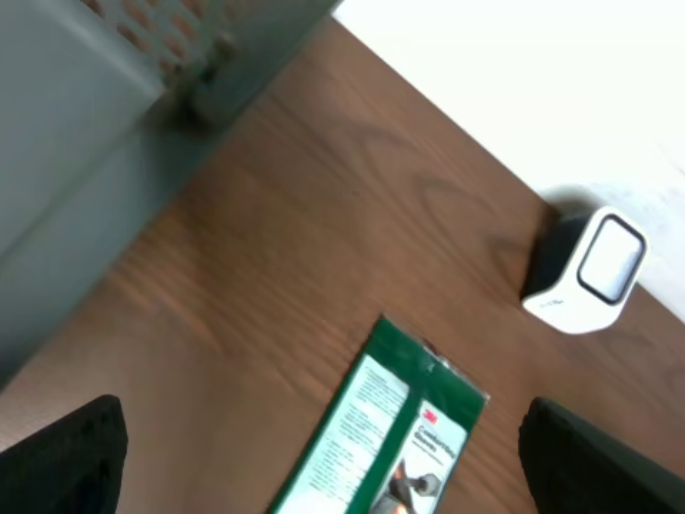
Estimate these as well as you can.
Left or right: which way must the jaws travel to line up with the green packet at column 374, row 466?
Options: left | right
right
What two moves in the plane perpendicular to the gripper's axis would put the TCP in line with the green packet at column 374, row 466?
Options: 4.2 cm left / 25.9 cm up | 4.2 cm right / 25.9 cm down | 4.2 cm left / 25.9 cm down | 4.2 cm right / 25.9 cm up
4.2 cm right / 25.9 cm down
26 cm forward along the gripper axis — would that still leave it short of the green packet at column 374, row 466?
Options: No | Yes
No
